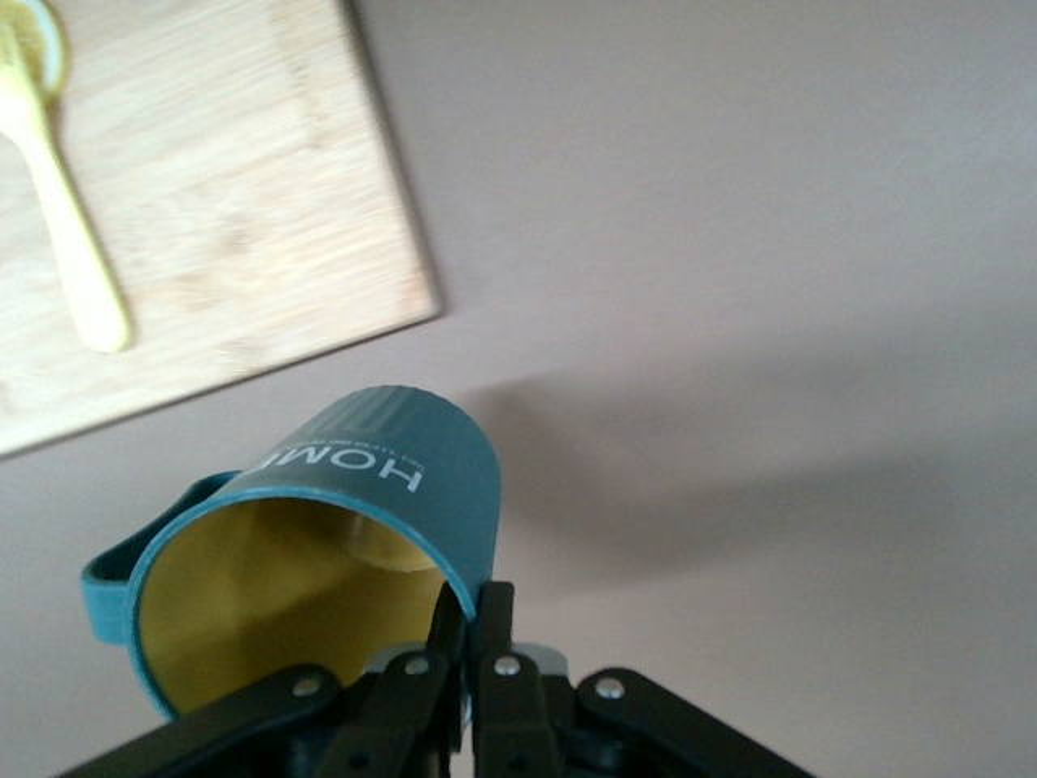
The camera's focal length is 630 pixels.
Is more or less of the cup found on the photo's left half than on its right half? Format: JSON
Answer: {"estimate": "more"}
For a viewer looking at a mirror reflection of this photo, which item sits on the right-hand side, the handle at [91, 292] or the cup? Format: JSON
Answer: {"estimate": "the handle"}
If the items were listed from top to bottom as they appear in the image, would the cup come after the handle? Format: JSON
Answer: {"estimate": "yes"}
If the picture stays fixed, which way must the frame move to put the handle in the centre, right or left? Format: JSON
Answer: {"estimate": "left"}
